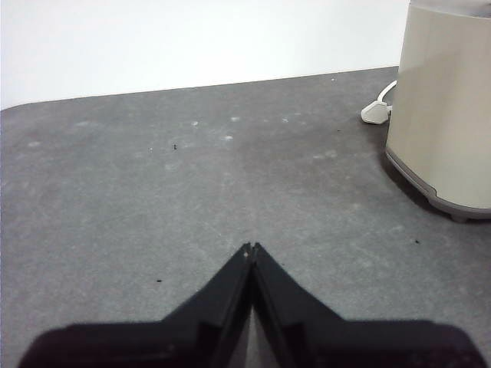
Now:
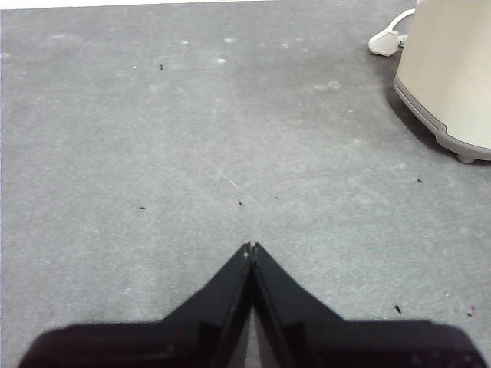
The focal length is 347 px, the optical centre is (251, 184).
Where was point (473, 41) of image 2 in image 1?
[447, 116]
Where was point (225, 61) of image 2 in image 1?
[231, 138]
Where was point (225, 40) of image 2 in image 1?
[231, 118]
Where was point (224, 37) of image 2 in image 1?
[230, 116]
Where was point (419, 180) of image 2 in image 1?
[417, 241]
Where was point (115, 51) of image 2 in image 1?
[133, 135]
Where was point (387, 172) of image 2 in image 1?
[385, 235]
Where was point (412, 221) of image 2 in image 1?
[413, 282]
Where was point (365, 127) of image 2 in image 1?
[363, 192]
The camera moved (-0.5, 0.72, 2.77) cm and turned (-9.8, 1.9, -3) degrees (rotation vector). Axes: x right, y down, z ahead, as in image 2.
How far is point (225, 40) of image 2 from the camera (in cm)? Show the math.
Match in image 1: (231, 118)
Lens distortion: small
With the camera's turn undone = (231, 118) rotated by (9.8, -1.9, 3) degrees = (223, 52)
Parallax in y = 52 - 40 = 12 px
Pixels from centre = 52 - 184 = -132 px
Depth = (focal length * move down - pixels from centre * move ahead) / parallax = (347 * 0.72 - (-132) * 2.77) / 12 = (249.84 - (-365.64)) / 12 = 615.48 / 12 = 51.3 cm
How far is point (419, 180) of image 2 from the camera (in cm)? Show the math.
Match in image 1: (417, 241)
Lens distortion: small
With the camera's turn undone = (417, 241) rotated by (9.8, -1.9, 3) degrees = (399, 189)
Parallax in x = 399 - 419 = -20 px
Pixels from centre = 399 - 251 = 148 px
Depth = (focal length * move right - pixels from centre * move ahead) / parallax = (347 * (-0.5) - 148 * 2.77) / (-20) = (-173.5 - 409.96) / (-20) = -583.46 / (-20) = 29.2 cm
